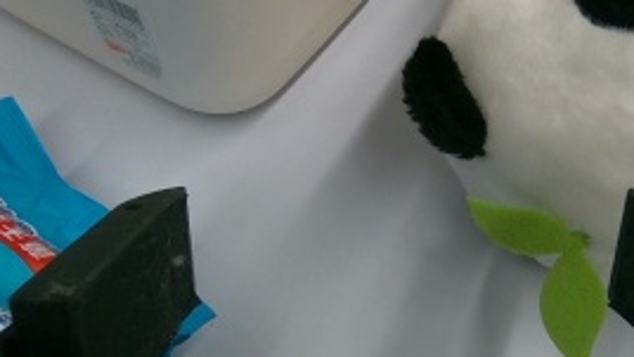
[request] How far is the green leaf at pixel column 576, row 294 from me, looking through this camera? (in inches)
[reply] 5.5 inches
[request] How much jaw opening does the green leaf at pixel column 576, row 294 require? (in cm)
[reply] 1.9 centimeters
